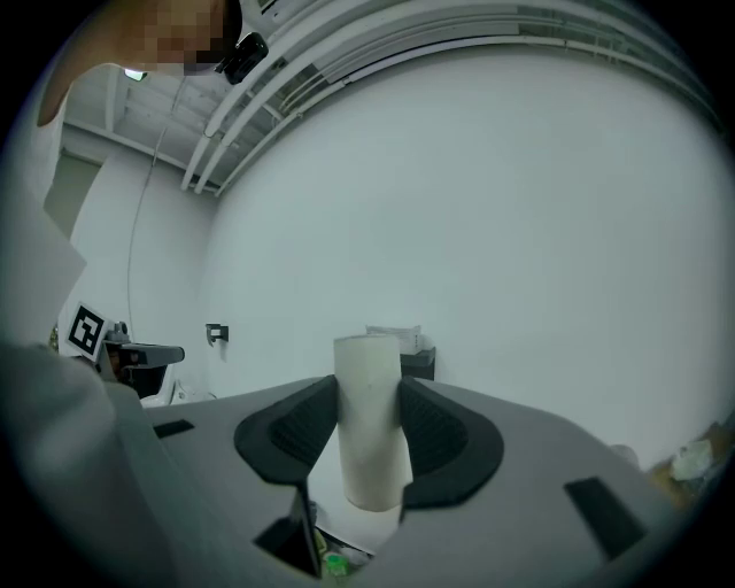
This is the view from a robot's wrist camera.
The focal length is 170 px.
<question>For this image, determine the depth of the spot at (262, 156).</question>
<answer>I'd say 110.2 cm.</answer>
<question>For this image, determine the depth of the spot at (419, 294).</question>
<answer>I'd say 38.7 cm.</answer>
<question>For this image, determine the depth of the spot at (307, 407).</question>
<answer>I'd say 7.4 cm.</answer>
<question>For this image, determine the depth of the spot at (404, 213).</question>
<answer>I'd say 42.9 cm.</answer>
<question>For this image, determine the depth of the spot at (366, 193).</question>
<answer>I'd say 49.8 cm.</answer>
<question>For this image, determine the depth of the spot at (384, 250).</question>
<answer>I'd say 44.4 cm.</answer>
